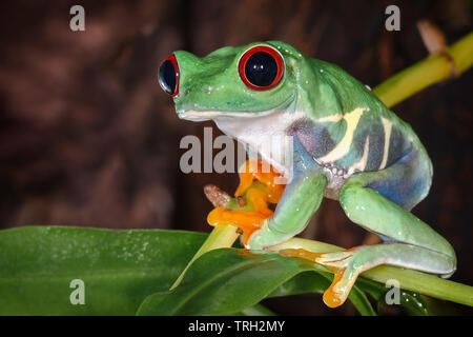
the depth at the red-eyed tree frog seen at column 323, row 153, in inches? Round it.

6 inches

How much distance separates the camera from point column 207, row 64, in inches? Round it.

6 inches

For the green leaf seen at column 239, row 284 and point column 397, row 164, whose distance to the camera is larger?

Point column 397, row 164

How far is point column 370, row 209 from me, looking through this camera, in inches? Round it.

6 inches

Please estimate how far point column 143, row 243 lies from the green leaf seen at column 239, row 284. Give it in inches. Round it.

1 inch

